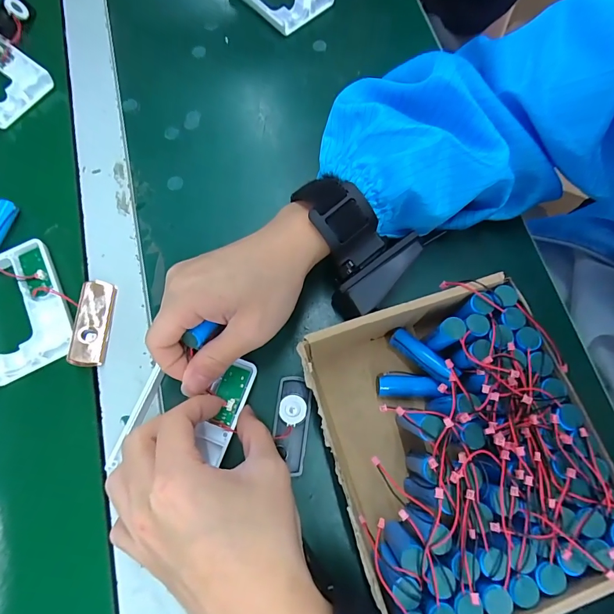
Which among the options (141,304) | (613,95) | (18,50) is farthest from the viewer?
(18,50)

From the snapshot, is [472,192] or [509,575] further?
[472,192]

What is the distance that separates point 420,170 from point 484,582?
221 mm

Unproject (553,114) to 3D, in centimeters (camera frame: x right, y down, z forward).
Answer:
(14.9, -11.6, 22.7)

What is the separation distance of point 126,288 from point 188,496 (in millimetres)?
175

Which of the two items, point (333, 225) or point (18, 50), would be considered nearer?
point (333, 225)

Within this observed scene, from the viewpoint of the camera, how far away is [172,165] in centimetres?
32.1

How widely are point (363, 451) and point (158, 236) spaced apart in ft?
0.74

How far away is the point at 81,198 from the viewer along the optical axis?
0.31m

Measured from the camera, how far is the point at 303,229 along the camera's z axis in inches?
9.12

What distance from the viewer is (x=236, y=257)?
224mm

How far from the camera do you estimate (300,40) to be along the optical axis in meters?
0.36

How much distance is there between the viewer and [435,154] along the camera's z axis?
22.3 cm

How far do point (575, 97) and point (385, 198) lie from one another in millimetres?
123

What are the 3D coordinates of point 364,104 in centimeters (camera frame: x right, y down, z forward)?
(3.8, -13.3, 24.7)

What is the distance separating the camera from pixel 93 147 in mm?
326

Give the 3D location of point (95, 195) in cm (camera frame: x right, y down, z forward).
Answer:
(-17.5, -9.2, 31.1)

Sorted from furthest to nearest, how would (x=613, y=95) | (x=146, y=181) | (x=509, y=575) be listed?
(x=146, y=181), (x=613, y=95), (x=509, y=575)

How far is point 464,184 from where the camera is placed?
0.756 ft

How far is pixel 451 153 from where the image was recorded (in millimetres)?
224

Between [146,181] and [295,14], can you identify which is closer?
[146,181]

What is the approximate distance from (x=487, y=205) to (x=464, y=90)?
7.6cm

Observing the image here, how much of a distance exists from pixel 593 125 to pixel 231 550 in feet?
0.98
